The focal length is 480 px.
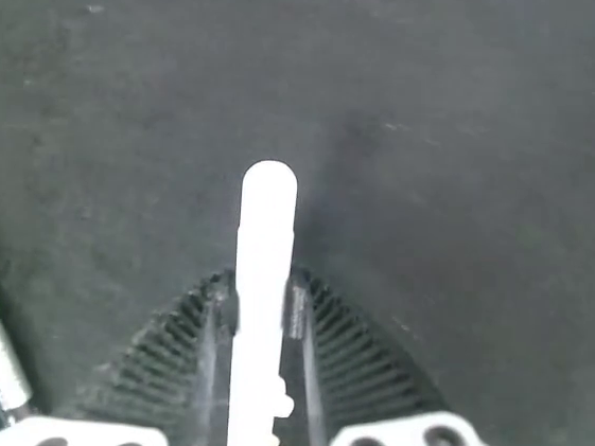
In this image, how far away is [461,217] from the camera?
14.1 centimetres

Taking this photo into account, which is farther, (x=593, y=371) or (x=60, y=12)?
(x=593, y=371)

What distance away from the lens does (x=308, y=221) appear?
0.457 ft

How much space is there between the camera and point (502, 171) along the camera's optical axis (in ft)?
0.447

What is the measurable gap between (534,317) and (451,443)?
9.1 cm

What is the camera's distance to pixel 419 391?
0.296ft

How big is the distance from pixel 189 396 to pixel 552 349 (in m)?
0.125

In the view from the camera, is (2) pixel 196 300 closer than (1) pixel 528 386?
Yes

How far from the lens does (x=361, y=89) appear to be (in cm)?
12.7

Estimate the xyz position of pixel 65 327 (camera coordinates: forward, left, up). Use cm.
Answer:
(14.9, 7.2, -3.3)

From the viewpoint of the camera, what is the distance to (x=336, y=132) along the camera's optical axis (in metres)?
0.131

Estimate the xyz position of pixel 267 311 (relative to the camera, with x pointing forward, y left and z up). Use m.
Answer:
(0.125, 0.008, -0.023)

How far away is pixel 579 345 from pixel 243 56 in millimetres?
139

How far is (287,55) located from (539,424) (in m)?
0.150

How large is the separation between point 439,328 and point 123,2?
129 millimetres

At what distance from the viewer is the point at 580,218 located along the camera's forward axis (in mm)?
143

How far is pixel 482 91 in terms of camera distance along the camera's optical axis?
0.420 ft

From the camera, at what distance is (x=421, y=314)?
5.98 inches

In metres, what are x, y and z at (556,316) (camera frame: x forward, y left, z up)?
(0.154, -0.082, -0.030)

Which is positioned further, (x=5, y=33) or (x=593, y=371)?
(x=593, y=371)
